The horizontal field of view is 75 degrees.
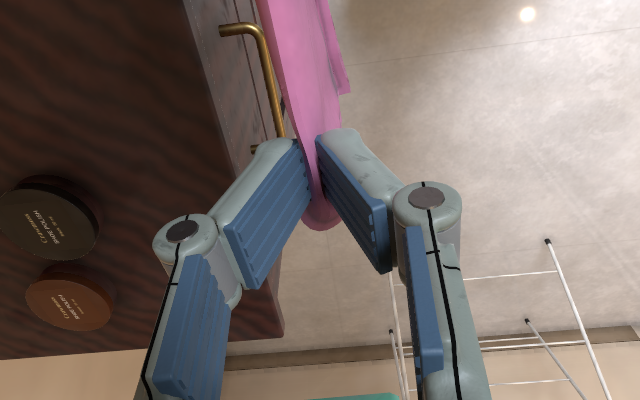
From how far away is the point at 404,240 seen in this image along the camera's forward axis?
86 mm

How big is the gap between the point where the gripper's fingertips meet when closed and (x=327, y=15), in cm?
12.7

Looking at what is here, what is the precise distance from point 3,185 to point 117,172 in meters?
0.096

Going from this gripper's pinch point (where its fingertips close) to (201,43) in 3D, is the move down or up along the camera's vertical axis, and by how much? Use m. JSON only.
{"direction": "up", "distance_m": 0.101}

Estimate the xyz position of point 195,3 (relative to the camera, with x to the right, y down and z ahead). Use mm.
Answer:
(-92, -145, 309)

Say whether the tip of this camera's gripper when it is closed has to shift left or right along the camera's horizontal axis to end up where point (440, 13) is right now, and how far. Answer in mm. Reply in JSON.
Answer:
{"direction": "right", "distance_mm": 319}

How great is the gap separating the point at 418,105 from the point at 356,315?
99.8cm

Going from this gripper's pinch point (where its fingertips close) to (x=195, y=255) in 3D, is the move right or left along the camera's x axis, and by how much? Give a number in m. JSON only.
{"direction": "left", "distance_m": 0.025}

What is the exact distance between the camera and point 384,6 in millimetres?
1092

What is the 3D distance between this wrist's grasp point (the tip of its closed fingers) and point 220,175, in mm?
219

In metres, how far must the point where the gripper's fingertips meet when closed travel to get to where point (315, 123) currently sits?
0.017

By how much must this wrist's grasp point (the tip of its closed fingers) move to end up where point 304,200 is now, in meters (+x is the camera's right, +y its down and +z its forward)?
(-0.003, 0.006, 0.004)

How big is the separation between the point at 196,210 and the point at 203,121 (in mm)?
84

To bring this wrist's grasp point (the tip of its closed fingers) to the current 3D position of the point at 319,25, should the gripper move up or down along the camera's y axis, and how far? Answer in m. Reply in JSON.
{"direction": "up", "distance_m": 0.076}

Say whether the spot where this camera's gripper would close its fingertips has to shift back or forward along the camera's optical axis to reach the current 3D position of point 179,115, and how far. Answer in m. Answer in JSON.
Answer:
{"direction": "forward", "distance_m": 0.174}

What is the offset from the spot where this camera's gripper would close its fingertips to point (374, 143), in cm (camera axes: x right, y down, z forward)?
(17.6, -17.4, 120.7)

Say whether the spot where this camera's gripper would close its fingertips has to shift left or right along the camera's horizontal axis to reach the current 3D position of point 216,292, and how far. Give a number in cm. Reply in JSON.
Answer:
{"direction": "left", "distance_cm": 2.1}

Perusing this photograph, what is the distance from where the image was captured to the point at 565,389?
1.707 metres

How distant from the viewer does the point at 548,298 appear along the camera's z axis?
1.778 metres

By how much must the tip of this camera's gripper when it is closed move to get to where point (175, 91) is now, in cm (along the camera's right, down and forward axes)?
(-9.8, -6.9, 16.3)
